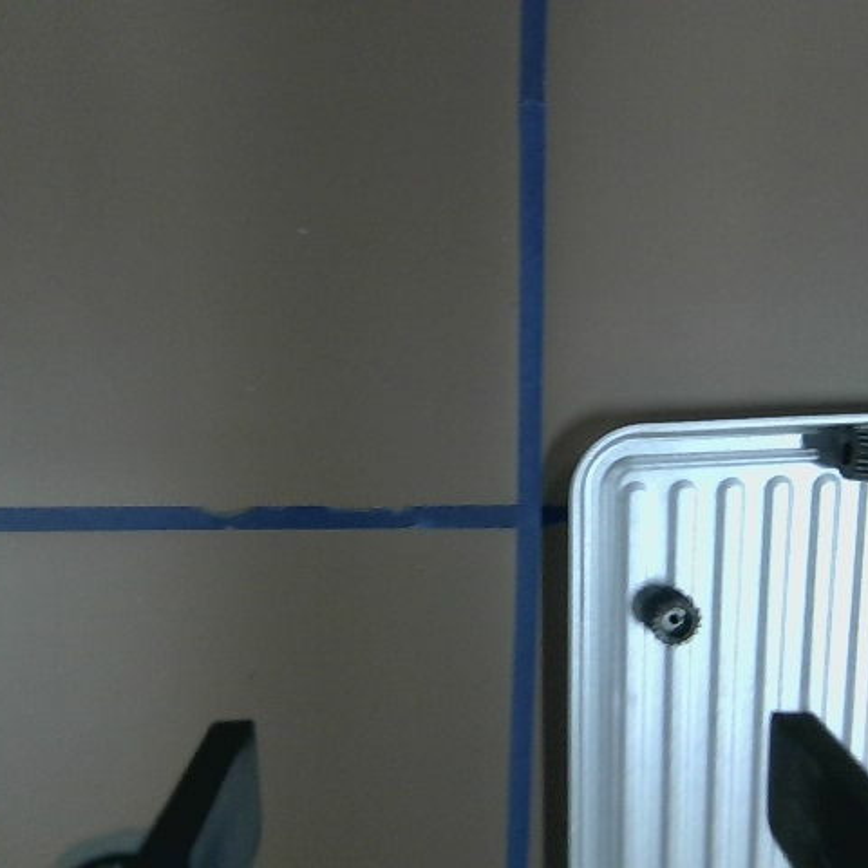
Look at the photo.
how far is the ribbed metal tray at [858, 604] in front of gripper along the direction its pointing 19.6 centimeters
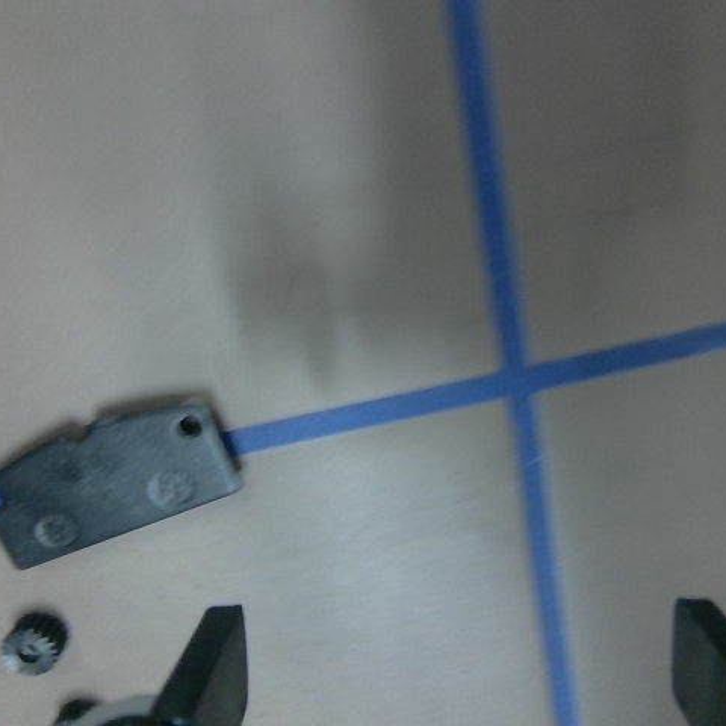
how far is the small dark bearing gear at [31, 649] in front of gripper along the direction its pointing 10.4 centimeters
